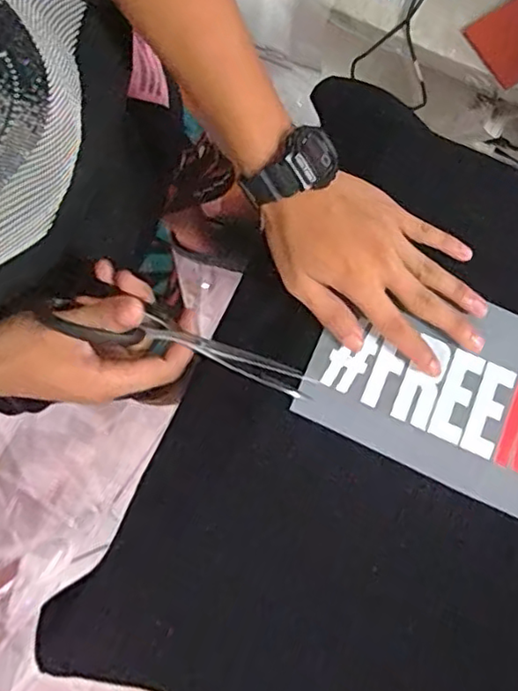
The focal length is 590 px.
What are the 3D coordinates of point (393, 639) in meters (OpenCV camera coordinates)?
(0.107, 0.197, 0.511)

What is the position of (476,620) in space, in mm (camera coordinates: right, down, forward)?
(171, 190, 510)

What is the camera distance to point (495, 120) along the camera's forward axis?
23.24 inches

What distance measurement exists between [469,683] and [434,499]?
0.116m

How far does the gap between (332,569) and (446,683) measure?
10.6 cm

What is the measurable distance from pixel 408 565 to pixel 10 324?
1.158 feet

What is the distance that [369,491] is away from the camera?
56.1cm

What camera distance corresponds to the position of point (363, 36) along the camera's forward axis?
55.5 centimetres

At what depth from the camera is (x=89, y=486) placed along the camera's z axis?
1.370 meters

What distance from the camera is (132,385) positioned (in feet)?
1.412

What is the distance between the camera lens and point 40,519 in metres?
1.395

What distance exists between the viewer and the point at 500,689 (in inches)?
19.08

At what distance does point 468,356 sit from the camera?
42.0 cm

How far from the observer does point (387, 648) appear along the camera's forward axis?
50.8cm

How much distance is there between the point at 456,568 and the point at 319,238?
301 millimetres

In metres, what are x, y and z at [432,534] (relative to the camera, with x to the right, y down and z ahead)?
(0.149, 0.140, 0.539)

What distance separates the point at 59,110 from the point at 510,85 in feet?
1.412

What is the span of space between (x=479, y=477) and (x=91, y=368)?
264 mm
